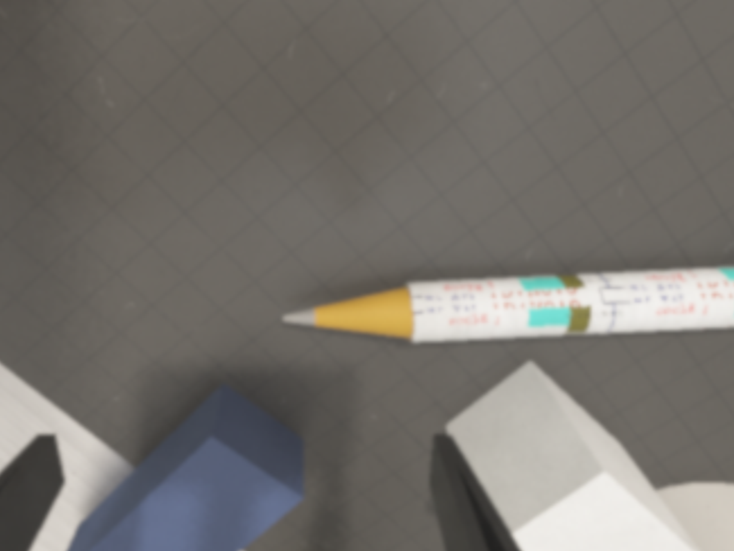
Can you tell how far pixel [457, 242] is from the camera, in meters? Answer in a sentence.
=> Measured from the camera, pixel [457, 242] is 0.151 meters away.
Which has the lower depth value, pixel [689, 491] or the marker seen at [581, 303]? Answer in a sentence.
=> The nearer to the camera, of pixel [689, 491] and the marker seen at [581, 303], is the marker seen at [581, 303].
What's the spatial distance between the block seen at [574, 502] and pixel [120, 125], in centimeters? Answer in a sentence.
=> The distance from the block seen at [574, 502] to pixel [120, 125] is 14.6 centimeters.
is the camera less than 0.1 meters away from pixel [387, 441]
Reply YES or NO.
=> NO.
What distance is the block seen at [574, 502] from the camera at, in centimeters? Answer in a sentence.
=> The block seen at [574, 502] is at a depth of 13.8 centimeters.
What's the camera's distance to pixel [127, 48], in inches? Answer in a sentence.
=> From the lens, pixel [127, 48] is about 4.6 inches away.
